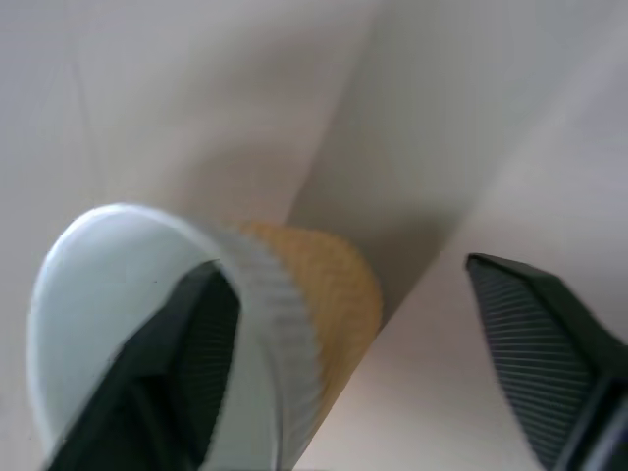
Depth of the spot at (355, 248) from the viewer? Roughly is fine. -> Roughly 152 mm.
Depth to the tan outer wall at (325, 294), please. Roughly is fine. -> I'd say 107 mm.
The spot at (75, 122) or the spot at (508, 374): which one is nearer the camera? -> Going with the spot at (508, 374).
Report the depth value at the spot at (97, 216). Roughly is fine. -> 88 mm, roughly.
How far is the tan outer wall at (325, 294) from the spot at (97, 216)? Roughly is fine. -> They're about 60 mm apart.
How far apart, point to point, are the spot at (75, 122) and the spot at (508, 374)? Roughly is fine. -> About 257 mm, straight-line.
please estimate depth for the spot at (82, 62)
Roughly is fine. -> Maybe 221 mm.
